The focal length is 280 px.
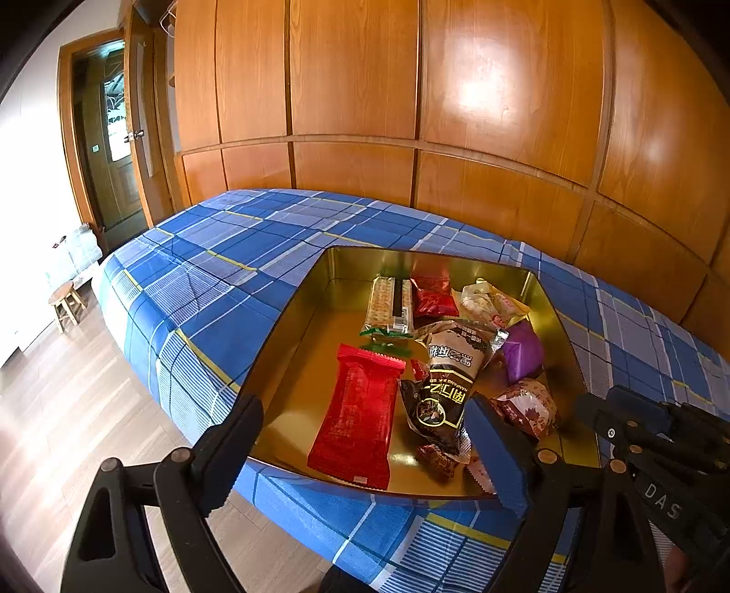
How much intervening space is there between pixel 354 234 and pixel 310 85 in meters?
0.47

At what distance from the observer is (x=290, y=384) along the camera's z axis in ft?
0.83

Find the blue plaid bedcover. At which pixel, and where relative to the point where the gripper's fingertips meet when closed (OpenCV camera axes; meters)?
(219, 256), offset (-0.256, -0.146, 0.318)

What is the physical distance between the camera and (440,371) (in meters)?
0.20

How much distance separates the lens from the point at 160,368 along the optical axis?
0.931 ft

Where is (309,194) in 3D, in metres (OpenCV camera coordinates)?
(-0.143, -0.334, 0.692)

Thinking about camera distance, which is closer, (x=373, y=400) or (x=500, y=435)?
(x=500, y=435)

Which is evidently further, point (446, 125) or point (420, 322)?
point (446, 125)

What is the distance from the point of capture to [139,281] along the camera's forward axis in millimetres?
399

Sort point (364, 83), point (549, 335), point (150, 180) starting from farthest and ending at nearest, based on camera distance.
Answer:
point (150, 180) > point (364, 83) > point (549, 335)

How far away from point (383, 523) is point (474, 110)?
2.123 feet

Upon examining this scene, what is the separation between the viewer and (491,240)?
480mm

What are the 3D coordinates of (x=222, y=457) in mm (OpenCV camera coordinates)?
(-43, 43, 70)

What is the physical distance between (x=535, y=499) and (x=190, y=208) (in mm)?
946

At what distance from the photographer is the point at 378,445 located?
195 millimetres

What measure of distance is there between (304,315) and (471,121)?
0.50m

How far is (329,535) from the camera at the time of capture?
0.16 m

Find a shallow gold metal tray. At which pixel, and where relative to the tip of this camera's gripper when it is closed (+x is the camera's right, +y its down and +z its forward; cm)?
(292, 315), offset (-6.9, -3.8, 14.3)

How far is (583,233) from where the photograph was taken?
0.43 m
